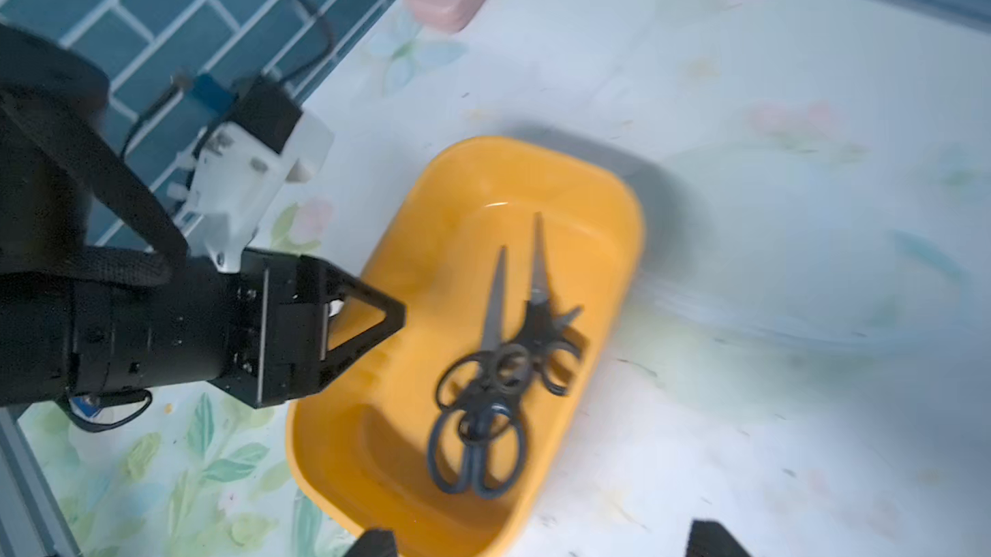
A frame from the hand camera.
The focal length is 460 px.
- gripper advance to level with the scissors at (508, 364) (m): 0.20
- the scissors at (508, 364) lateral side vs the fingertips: left
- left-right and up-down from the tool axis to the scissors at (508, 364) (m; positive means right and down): [-0.02, 0.11]
